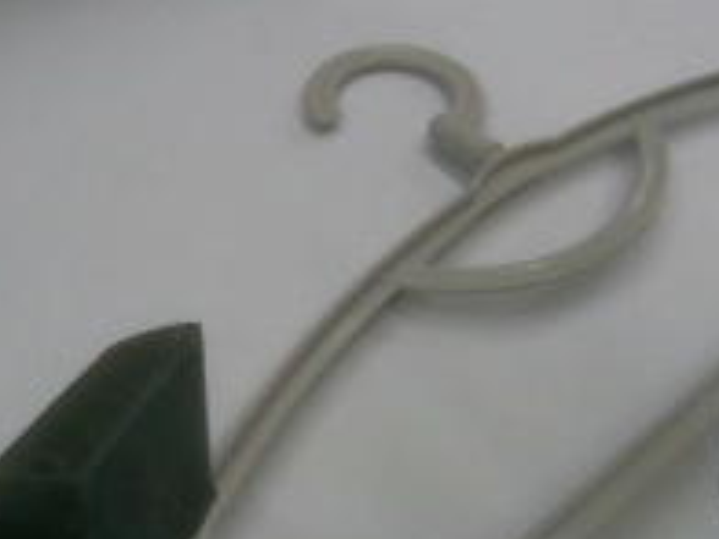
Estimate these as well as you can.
Query: Compute the depth of the table at (555, 401) in camera coordinates.
Result: roughly 21.6 cm
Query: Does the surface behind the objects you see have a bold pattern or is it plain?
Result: It is plain and whitish, with no bold pattern.
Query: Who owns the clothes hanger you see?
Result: Can't tell from the photo.
Query: What's the camera's distance to the point at (236, 251)?
Result: roughly 24.9 cm
Query: distance between the point at (508, 269) and the table at (555, 401)?
Result: roughly 4.2 cm
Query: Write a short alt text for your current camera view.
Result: A pale grey plastic clothes hanger lies on a white surface, with a dark gripper finger at the lower left.
